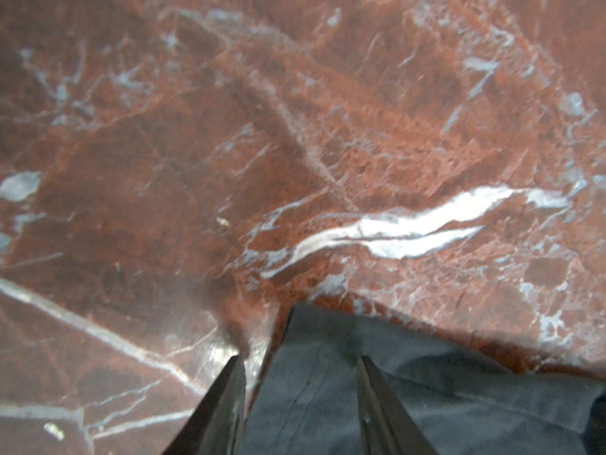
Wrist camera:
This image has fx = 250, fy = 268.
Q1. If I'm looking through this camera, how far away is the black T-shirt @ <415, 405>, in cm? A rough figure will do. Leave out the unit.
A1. 11

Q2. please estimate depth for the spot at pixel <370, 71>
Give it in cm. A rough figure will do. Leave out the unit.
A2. 8

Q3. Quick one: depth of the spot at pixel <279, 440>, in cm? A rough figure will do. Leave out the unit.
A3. 11

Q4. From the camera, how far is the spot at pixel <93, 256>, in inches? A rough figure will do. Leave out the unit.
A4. 3

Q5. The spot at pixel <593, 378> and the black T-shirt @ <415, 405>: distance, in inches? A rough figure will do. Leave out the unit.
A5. 4

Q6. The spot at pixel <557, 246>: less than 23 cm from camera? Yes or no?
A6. yes

